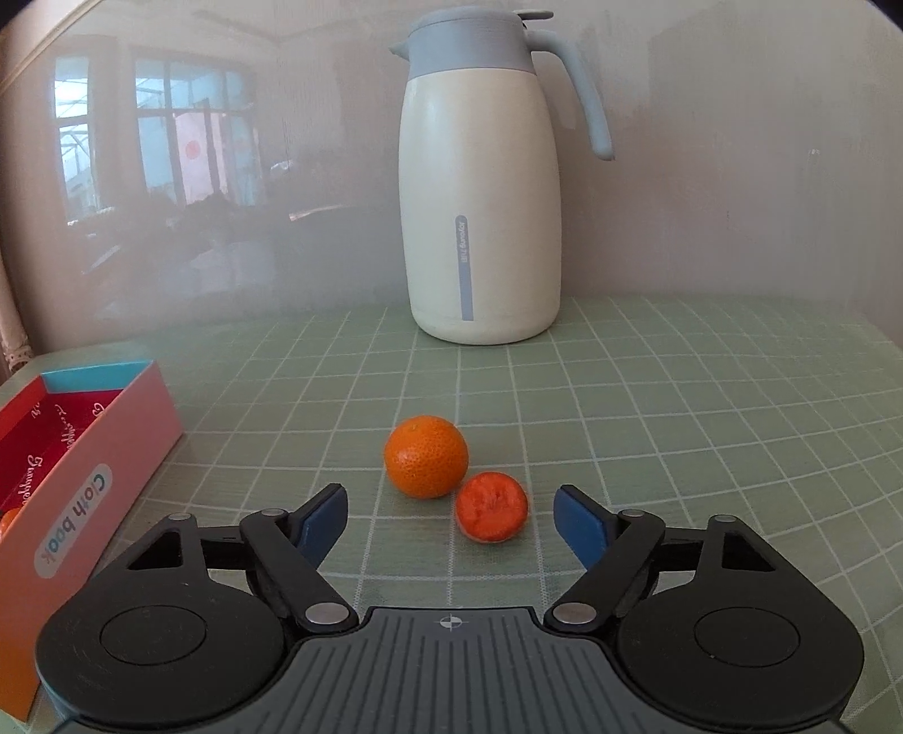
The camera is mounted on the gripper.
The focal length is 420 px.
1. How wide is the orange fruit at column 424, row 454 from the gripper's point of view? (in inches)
1.5 in
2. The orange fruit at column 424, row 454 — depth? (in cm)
18.1 cm
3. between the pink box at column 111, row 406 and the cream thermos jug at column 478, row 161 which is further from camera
the cream thermos jug
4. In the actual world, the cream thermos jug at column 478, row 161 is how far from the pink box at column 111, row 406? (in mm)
275 mm
